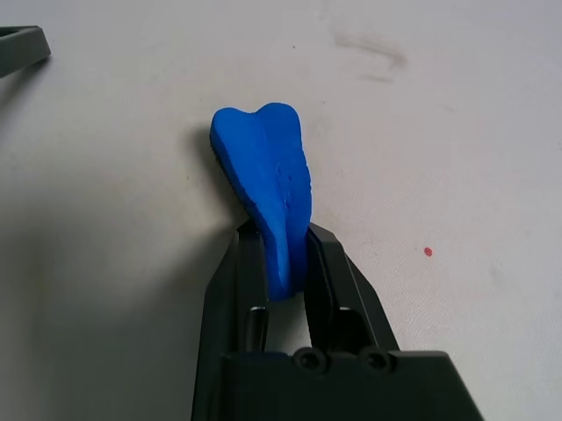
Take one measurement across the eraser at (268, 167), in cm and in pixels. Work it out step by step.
Physical span ~ 6.5 cm
Edge pixels: (248, 112), (306, 266)
Span in the image = sqrt((306 - 248)**2 + (266 - 112)**2) = 165 px
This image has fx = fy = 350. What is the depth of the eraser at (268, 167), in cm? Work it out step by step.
Distance from the camera = focal length * physical span / span in the image = 350 * 6.5 / 165 = 13.8 cm
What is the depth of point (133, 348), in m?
0.130
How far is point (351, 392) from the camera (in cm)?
6.2
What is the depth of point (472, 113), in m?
0.180
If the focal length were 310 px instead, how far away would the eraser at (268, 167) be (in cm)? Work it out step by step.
Distance from the camera = focal length * physical span / span in the image = 310 * 6.5 / 165 = 12.2 cm
